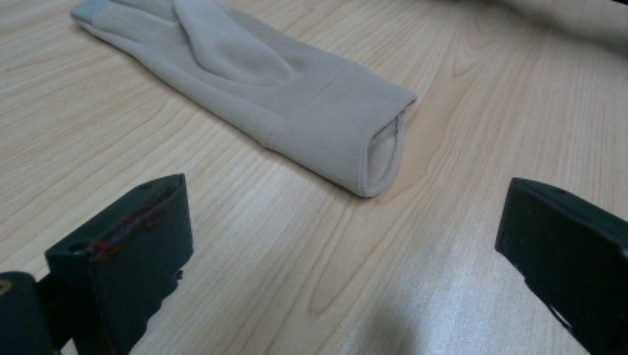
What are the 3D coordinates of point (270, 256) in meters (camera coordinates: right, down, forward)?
(-0.018, 0.032, 0.131)

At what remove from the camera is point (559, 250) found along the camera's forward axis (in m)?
0.070

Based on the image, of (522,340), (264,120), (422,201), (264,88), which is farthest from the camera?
(264,88)

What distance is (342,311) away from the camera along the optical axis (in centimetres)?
12.0

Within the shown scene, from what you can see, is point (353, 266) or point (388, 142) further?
point (388, 142)

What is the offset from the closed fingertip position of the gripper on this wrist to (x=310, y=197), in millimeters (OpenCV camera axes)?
(-11, 2, 37)

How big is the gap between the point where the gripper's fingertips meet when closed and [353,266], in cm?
3.4

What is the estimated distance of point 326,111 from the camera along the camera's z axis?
0.186 metres

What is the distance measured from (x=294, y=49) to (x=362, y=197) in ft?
0.420

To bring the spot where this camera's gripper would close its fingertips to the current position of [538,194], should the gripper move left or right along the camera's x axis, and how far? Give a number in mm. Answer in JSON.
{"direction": "right", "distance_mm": 44}

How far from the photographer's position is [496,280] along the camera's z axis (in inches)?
5.18

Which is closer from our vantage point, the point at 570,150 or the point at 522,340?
the point at 522,340

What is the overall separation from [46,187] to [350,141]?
5.66 inches

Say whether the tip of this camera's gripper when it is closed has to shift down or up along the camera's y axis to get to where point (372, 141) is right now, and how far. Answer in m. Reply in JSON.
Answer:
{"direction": "up", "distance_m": 0.027}

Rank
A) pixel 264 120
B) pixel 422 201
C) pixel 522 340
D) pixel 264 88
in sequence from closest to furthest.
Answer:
pixel 522 340
pixel 422 201
pixel 264 120
pixel 264 88

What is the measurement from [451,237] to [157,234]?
0.394 ft

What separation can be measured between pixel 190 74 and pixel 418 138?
5.58 inches

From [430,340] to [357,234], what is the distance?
4.8 centimetres

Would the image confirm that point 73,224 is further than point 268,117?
No

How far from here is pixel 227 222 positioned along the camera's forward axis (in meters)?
0.139

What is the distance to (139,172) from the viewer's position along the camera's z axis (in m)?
0.152

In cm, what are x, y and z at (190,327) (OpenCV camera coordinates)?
(-4.4, 5.3, 11.2)

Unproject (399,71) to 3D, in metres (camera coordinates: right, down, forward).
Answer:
(0.058, -0.073, 0.219)

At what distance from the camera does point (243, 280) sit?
0.407ft

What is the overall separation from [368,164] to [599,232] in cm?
10.7

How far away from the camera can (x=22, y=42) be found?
8.24 inches

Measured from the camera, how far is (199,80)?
0.193 metres
